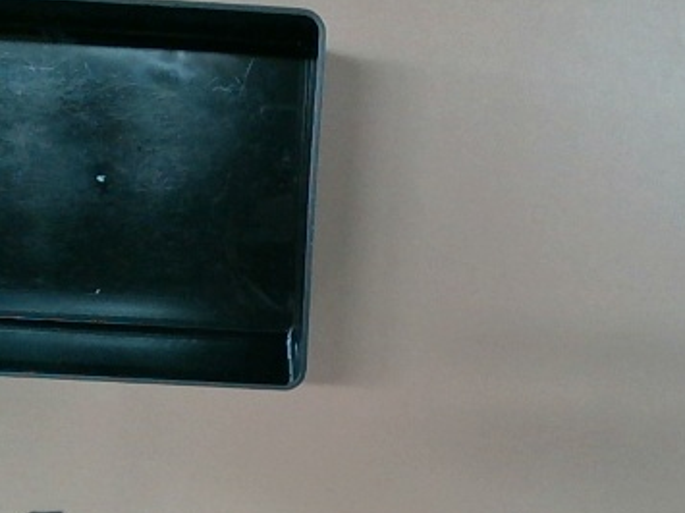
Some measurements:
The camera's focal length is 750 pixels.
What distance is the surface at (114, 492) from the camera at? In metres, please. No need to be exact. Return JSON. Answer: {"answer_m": 0.60}
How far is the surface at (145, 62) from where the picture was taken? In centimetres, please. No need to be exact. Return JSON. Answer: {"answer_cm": 54}
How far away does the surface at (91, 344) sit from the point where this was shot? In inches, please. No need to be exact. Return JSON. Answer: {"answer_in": 21}
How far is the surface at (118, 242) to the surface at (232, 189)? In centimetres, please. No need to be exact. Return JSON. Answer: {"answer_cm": 9}
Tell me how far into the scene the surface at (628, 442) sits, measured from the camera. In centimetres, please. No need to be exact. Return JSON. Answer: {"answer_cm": 61}
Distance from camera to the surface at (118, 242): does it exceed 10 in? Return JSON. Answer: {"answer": true}
